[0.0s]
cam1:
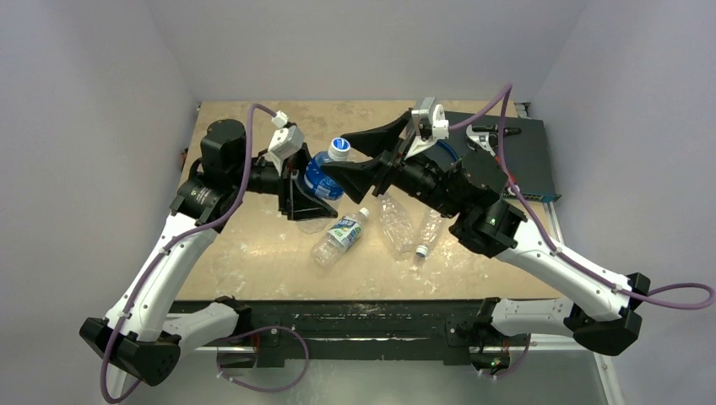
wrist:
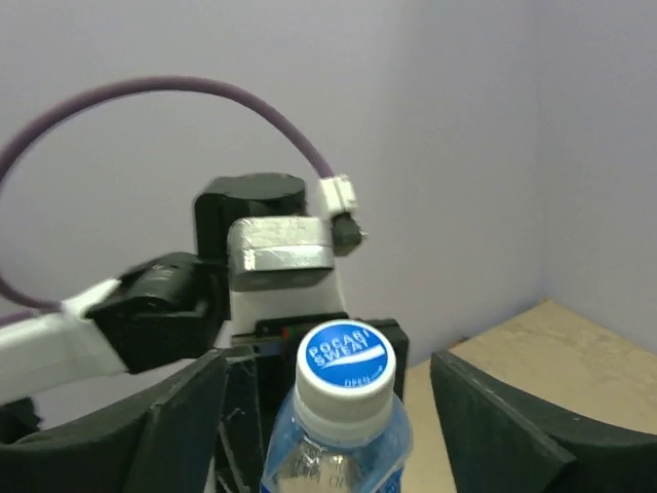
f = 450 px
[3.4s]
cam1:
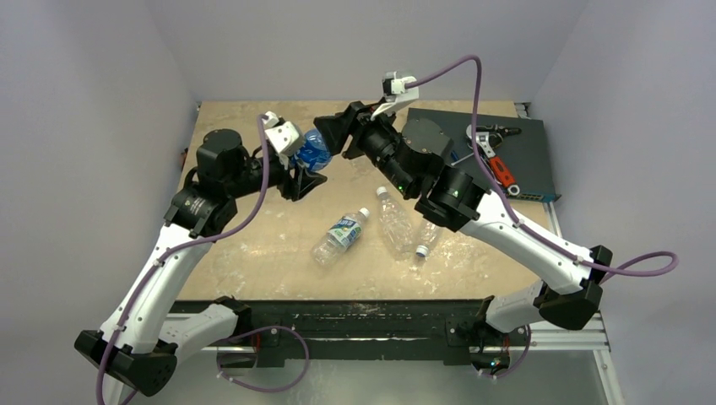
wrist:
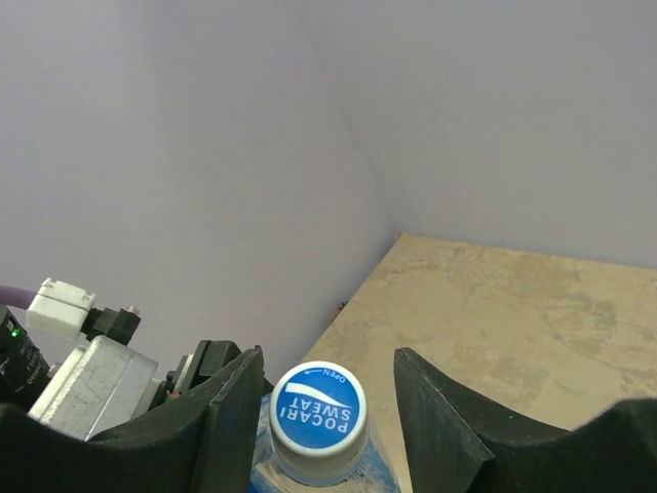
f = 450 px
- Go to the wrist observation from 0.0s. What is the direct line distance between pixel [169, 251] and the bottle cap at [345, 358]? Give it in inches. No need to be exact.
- 23 inches or so.
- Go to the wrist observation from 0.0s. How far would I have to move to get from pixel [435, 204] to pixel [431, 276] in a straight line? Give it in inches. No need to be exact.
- The distance is about 6 inches.
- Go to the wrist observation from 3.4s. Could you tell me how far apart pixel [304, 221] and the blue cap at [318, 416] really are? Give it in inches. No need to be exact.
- ~27 inches
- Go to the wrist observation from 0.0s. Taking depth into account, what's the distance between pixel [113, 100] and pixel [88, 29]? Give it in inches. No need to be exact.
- Close to 3 inches.
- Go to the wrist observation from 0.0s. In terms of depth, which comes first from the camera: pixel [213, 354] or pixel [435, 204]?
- Pixel [213, 354] is closer.
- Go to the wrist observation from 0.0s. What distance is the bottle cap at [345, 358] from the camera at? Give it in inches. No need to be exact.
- Somewhere near 5 inches.
